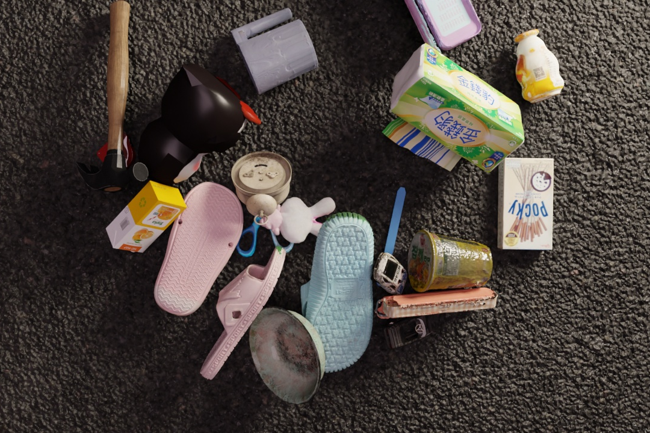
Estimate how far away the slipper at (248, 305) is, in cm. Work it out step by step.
Edge pixels: (285, 250), (200, 372)
Actual span across the line of sight ≈ 23.5 cm
Apparent span = √((285 − 200)² + (372 − 250)²) = 149 px
Focal length ≈ 550 px
Depth = focal length × actual span / apparent span = 550 × 23.5 / 149 = 86.7 cm
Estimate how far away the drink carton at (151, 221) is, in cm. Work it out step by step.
Edge pixels: (175, 187), (118, 249)
Actual span across the line of sight ≈ 13.1 cm
Apparent span = √((175 − 118)² + (249 − 187)²) = 84 px
Depth = focal length × actual span / apparent span = 550 × 13.1 / 84 = 85.8 cm
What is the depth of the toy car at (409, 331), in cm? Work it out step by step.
Edge pixels: (386, 338), (426, 325)
Actual span across the line of sight ≈ 6.7 cm
Apparent span = √((426 − 386)² + (338 − 325)²) = 42 px
Depth = focal length × actual span / apparent span = 550 × 6.7 / 42 = 87.7 cm
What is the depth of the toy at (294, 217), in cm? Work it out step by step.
Edge pixels: (262, 225), (335, 203)
Actual span across the line of sight ≈ 12.3 cm
Apparent span = √((335 − 262)² + (225 − 203)²) = 76 px
Depth = focal length × actual span / apparent span = 550 × 12.3 / 76 = 89.0 cm
